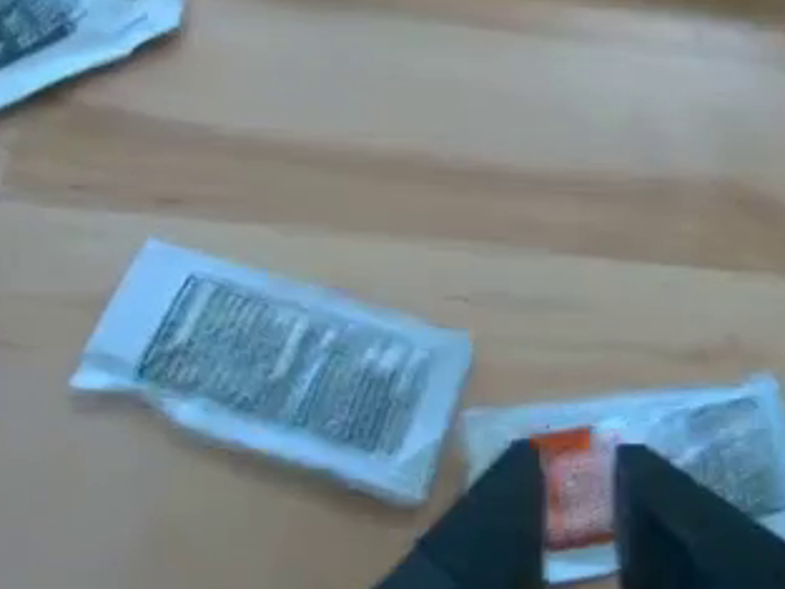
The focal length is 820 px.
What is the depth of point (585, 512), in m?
0.143
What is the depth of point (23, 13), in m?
0.162
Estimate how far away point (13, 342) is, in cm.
13.7
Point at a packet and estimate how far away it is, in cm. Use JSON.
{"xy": [304, 377], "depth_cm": 14.4}
